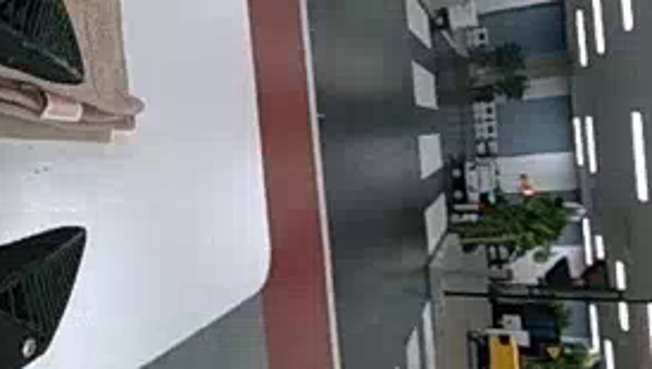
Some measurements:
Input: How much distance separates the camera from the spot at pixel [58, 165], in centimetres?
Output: 28.0 cm
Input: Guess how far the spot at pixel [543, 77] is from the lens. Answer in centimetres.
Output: 1291.2 cm
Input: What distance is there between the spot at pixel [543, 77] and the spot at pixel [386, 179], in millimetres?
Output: 9582 mm
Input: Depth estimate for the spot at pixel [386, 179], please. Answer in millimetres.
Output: 4923 mm
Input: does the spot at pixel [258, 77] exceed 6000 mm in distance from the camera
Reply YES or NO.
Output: NO
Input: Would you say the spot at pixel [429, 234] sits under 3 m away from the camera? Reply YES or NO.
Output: NO
